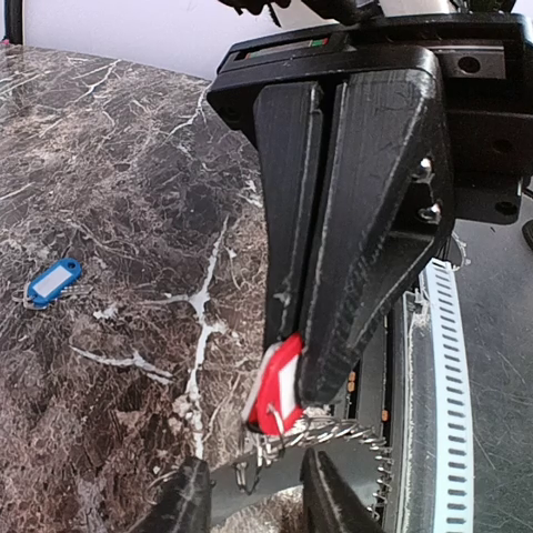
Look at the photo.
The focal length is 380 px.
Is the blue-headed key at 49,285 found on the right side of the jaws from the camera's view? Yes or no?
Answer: No
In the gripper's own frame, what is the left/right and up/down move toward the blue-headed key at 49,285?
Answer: Left 14.9 cm, then down 2.8 cm
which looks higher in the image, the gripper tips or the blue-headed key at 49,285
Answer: The blue-headed key at 49,285
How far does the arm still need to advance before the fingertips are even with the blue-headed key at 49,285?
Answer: 16.3 cm
